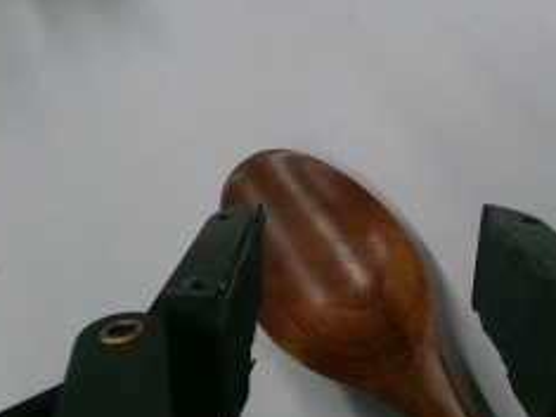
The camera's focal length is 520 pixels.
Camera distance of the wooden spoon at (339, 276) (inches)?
approximately 4.0 inches
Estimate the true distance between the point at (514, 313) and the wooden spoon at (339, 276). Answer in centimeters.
approximately 3.5 centimeters
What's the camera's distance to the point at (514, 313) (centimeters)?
approximately 7.6 centimeters
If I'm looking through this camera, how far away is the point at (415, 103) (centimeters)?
approximately 14.9 centimeters
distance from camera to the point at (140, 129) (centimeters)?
approximately 17.9 centimeters
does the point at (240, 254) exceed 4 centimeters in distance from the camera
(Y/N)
Y
